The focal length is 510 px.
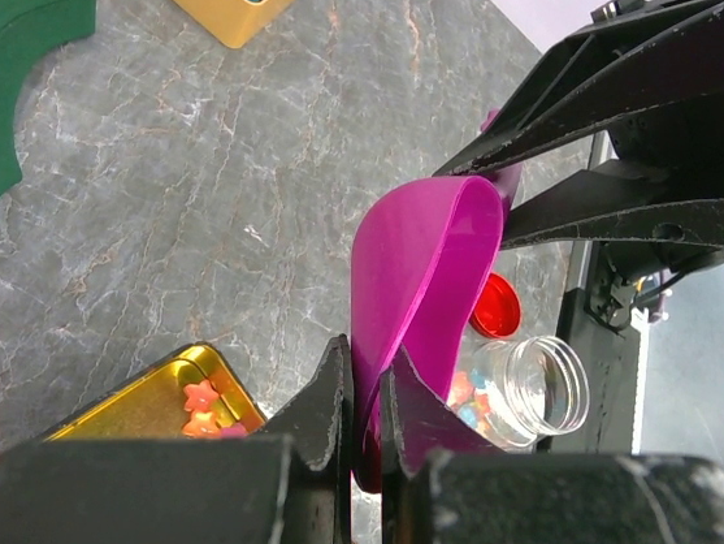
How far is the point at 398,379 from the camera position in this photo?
107 millimetres

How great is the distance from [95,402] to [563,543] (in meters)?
0.27

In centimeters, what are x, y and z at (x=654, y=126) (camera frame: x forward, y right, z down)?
(18.9, 11.0, -5.5)

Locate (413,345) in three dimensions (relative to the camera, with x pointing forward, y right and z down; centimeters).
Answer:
(17.8, 1.8, 2.6)

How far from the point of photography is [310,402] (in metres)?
0.09

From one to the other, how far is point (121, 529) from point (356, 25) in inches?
22.41

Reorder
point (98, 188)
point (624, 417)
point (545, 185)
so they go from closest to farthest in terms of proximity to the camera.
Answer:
point (98, 188) < point (624, 417) < point (545, 185)

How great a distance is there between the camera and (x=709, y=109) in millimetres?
164

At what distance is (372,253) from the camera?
6.12 inches

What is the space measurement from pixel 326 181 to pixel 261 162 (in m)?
0.06

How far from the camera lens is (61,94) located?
0.35 meters

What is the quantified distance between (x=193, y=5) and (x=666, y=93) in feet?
1.26

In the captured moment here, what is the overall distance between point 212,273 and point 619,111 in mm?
276

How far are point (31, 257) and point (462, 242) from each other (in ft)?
0.84

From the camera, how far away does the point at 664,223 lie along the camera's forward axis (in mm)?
173

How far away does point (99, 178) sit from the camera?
339 millimetres

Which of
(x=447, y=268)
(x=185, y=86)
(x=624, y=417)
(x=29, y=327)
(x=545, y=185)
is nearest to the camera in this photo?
(x=447, y=268)

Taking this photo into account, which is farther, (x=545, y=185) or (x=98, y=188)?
(x=545, y=185)

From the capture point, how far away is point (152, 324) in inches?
12.80

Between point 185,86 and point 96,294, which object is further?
point 185,86

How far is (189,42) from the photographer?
41.4cm

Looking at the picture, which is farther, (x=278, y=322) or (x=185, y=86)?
(x=185, y=86)

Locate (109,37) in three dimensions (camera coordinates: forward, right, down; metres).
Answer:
(0.379, -0.185, -0.172)
